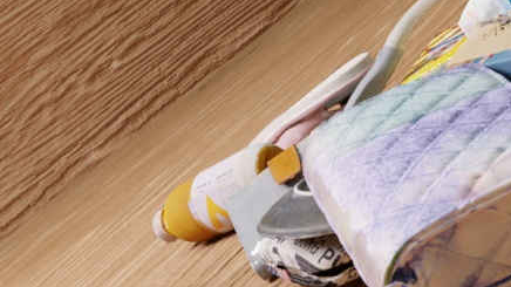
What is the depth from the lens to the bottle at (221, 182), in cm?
110.5
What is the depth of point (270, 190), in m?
0.88
